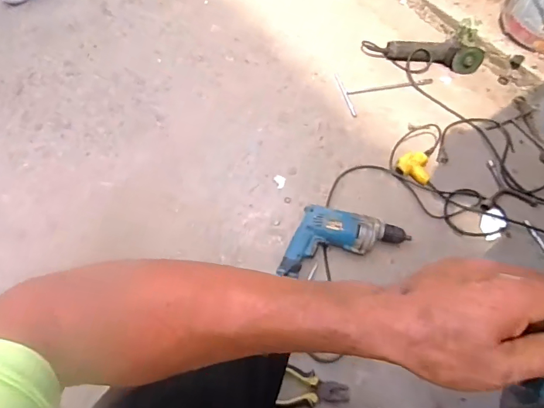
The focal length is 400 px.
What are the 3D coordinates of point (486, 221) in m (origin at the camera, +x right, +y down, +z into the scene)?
(0.532, 0.041, 0.999)

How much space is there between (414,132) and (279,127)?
392 mm

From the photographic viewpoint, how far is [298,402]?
0.79m

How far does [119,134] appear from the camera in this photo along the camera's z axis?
1.12 meters

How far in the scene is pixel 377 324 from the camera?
0.26 meters

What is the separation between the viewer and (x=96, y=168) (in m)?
1.05

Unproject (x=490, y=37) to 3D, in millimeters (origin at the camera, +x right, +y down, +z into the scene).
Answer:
(795, -607, 1397)

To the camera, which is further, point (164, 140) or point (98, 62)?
point (98, 62)

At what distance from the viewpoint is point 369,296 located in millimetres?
276

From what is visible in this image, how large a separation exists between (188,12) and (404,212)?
1031 mm

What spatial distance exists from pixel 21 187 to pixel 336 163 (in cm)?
80.6

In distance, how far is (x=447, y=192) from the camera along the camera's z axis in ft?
3.38

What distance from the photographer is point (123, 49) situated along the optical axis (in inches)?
50.47

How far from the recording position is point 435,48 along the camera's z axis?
4.058 feet

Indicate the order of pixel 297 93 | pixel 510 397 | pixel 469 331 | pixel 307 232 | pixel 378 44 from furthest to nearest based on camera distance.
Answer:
pixel 378 44 > pixel 297 93 > pixel 307 232 > pixel 510 397 > pixel 469 331

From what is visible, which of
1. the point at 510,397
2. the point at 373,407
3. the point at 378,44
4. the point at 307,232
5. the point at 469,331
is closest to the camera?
the point at 469,331

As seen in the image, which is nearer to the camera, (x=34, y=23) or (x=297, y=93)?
(x=297, y=93)

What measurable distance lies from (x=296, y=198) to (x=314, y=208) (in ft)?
0.24

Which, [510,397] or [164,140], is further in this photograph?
[164,140]

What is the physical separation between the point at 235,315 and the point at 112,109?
41.82 inches

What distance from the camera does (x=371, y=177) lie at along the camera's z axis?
1.05 meters

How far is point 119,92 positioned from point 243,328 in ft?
3.67

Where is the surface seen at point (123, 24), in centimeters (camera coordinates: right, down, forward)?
(-51.1, -62.1, 134.5)
